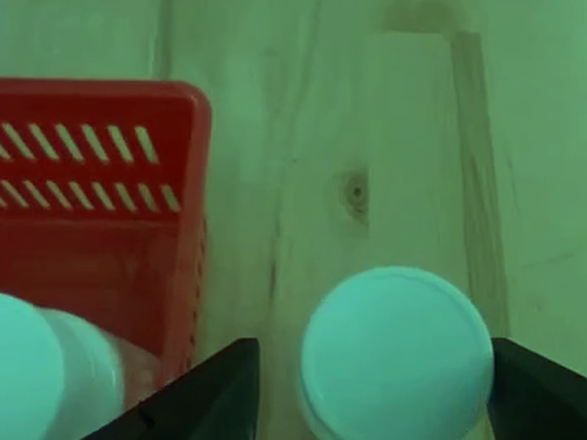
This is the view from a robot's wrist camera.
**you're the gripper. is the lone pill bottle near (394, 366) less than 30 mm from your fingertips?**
Yes

